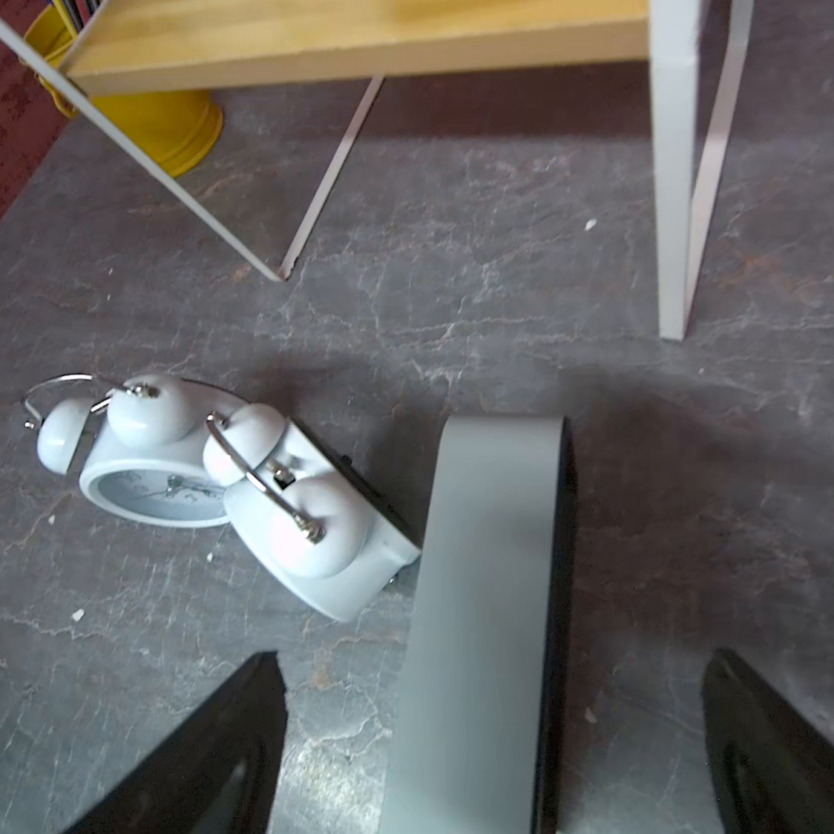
[request] Q: how far are the fingertips from the grey clock @ (488, 550)?
[reply] around 5.7 centimeters
